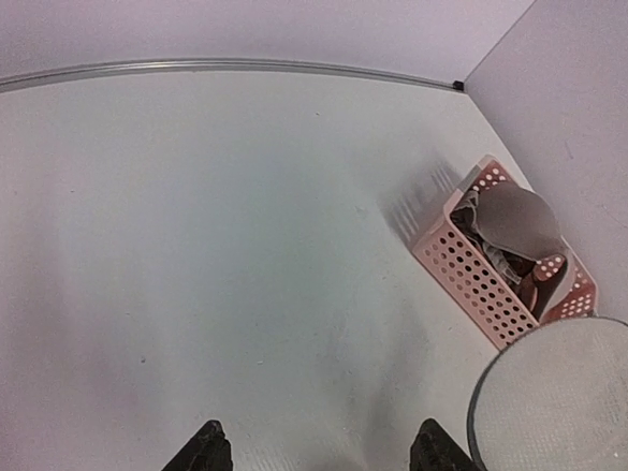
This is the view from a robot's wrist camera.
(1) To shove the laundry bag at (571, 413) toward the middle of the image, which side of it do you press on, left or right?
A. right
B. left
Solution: A. right
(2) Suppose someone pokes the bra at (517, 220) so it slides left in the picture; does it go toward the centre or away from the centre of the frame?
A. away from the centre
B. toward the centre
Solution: B. toward the centre
